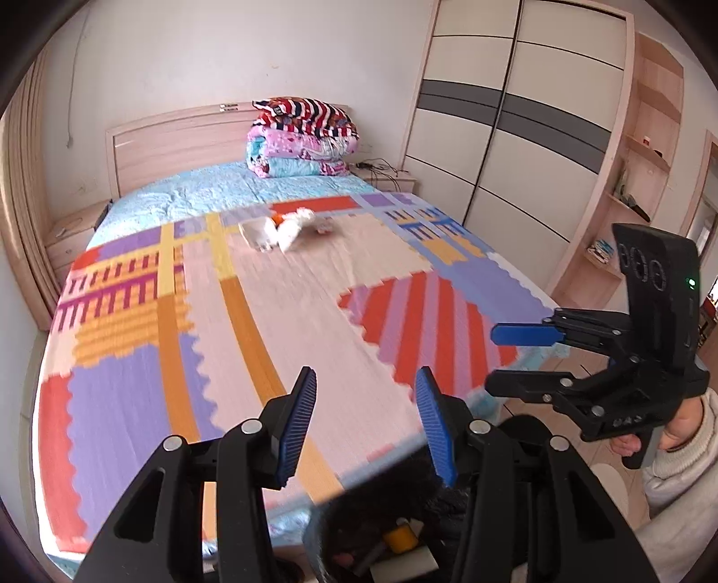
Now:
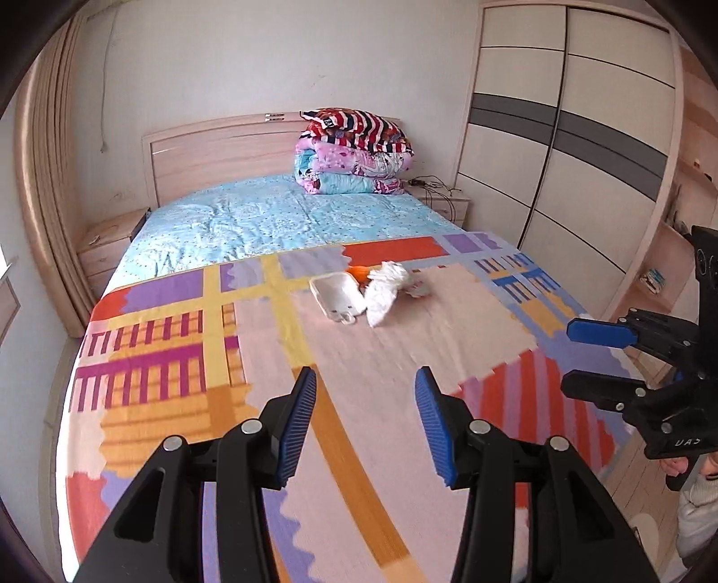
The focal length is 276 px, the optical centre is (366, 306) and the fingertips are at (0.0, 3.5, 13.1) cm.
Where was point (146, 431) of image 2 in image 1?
[110, 330]
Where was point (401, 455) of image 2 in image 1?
[292, 331]
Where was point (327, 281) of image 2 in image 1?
[252, 225]
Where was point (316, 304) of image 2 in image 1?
[243, 240]
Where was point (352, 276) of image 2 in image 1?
[271, 219]
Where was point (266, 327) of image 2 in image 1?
[205, 257]
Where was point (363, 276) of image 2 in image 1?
[280, 220]
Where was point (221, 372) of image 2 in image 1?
[169, 286]
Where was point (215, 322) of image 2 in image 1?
[168, 257]
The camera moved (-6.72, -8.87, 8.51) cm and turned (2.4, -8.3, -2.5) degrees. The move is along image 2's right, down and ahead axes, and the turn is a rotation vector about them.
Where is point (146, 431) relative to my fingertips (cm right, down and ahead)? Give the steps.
Match in image 1: (110, 330)
Lens distortion: too large to triangulate
Depth ≈ 17.2 cm
Right of the camera ≈ -20.3 cm
Down from the camera ≈ 11.5 cm
Offset = (right, down, depth) - fingertips = (-20.3, 11.5, 17.2) - (0.0, 3.5, 13.1) = (-20.3, 8.0, 4.1) cm
Between the fingers? no
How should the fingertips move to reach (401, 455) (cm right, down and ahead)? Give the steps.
Match in image 1: (292, 331)
Lens distortion: too large to triangulate
Depth ≈ 20.5 cm
Right of the camera ≈ 2.9 cm
Down from the camera ≈ 12.4 cm
Offset = (right, down, depth) - fingertips = (2.9, 12.4, 20.5) - (0.0, 3.5, 13.1) = (2.9, 8.9, 7.4) cm
Between the fingers? no
